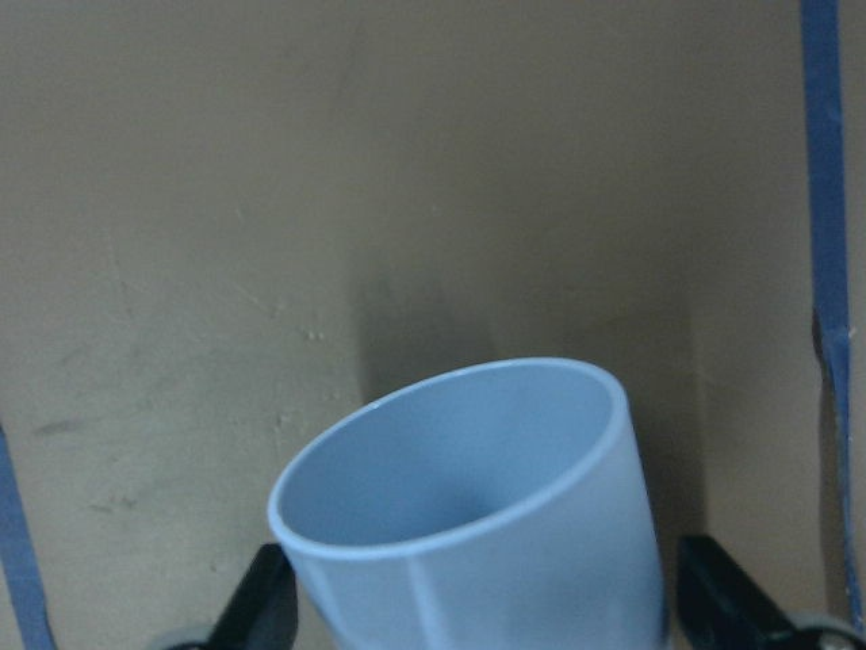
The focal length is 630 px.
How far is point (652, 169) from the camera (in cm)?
16.9
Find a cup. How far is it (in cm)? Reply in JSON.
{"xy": [516, 542], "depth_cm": 11.3}
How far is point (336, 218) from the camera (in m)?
0.168
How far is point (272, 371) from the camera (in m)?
0.174
